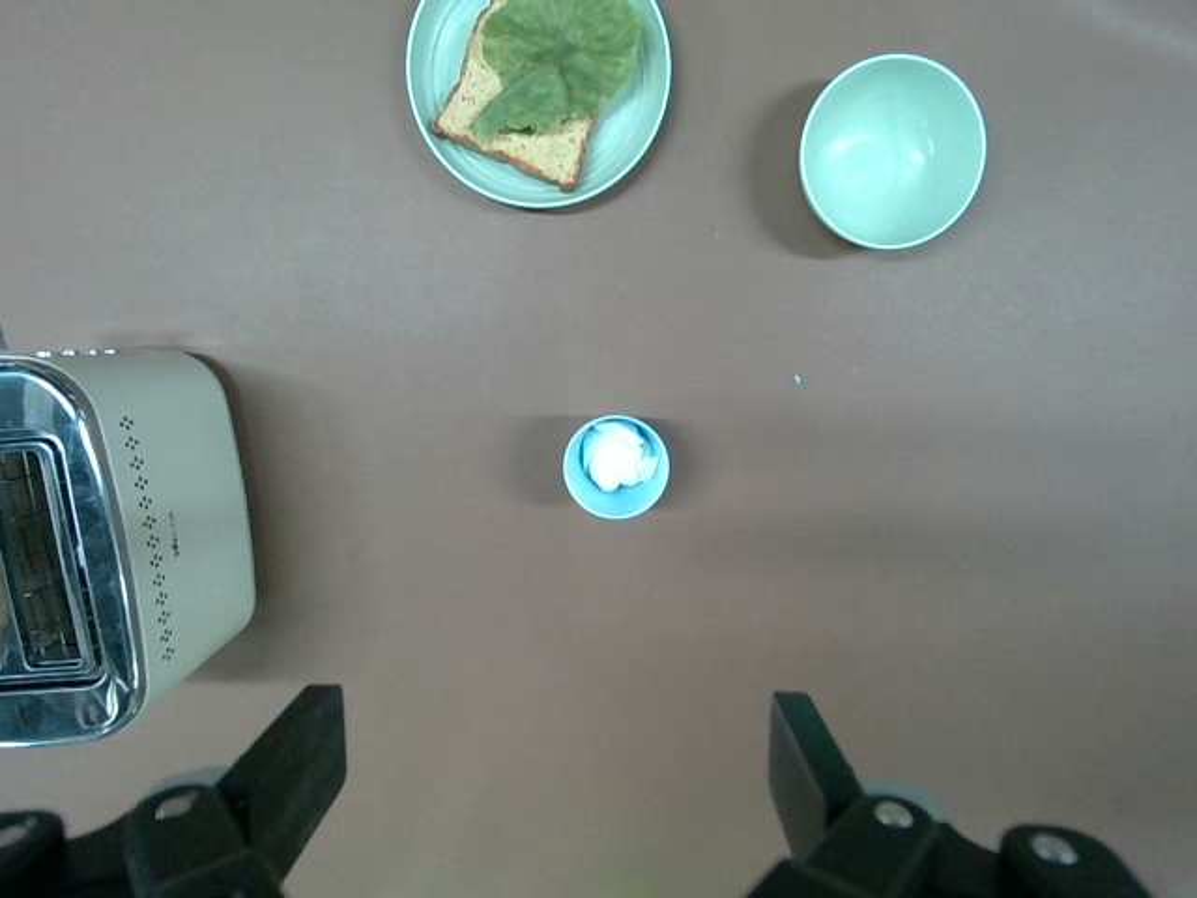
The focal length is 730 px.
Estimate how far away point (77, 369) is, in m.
0.455
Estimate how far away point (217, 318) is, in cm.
59.7
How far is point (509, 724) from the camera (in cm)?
65.7
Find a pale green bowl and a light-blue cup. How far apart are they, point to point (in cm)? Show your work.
Pale green bowl: at (891, 150), depth ≈ 56.2 cm
Light-blue cup: at (621, 504), depth ≈ 57.6 cm
Offset across the image ≈ 34.7 cm
Depth offset = 57.6 − 56.2 = 1.4 cm
Straight-line distance = √(offset across the image² + depth offset²) = √(34.7² + 1.4²) = 34.7 cm
